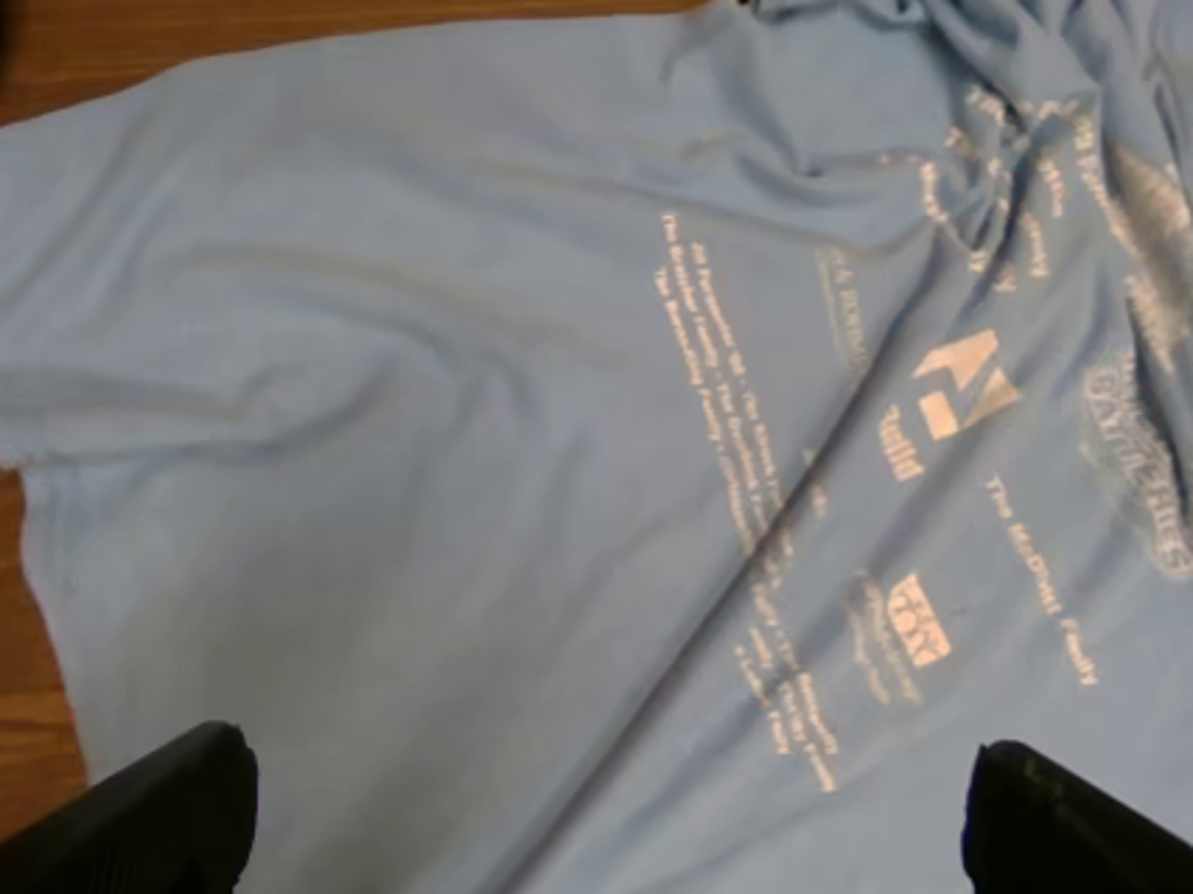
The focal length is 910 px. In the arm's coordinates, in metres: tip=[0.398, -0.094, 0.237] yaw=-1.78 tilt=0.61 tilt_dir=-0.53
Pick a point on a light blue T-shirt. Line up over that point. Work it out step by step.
Light blue T-shirt: at (684, 413)
Going straight down, the gripper lands at: (471, 622)
Offset right in the picture ~ 0.080 m
Offset up in the picture ~ 0.080 m
Picture right, in the arm's axes = (cos(yaw), sin(yaw)) = (cos(-1.78), sin(-1.78)) = (-0.208, -0.978)
Picture up, in the arm's axes = (-sin(yaw), cos(yaw)) = (0.978, -0.208)
Move = offset right * picture right + offset up * picture up = 0.080 * (-0.208, -0.978) + 0.080 * (0.978, -0.208) = (0.062, -0.095) m
Goal = tip + move = (0.398, -0.094) + (0.062, -0.095) = (0.460, -0.189) m
Distance to move = sqrt(0.062**2 + (-0.095)**2) = 0.113 m
Already lined up (within 0.02 m)? 0.113 >= 0.02, so no
